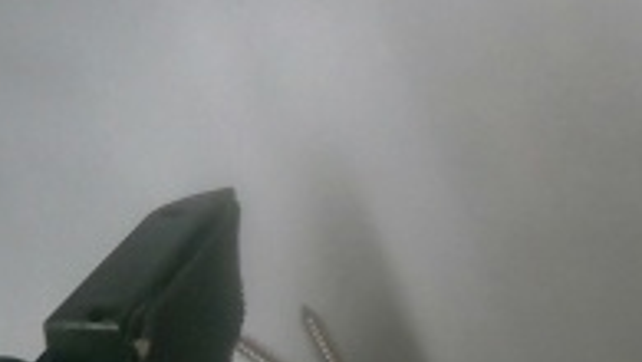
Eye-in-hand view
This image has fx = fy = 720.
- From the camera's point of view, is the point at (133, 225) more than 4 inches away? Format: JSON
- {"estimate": true}
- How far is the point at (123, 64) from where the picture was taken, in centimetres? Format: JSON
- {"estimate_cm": 16}
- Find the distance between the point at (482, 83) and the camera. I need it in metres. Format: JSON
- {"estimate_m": 0.15}
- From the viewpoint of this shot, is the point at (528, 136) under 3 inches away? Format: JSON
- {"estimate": false}
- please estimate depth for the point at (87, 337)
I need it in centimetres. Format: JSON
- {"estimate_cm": 7}
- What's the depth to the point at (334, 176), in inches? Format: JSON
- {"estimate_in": 6}
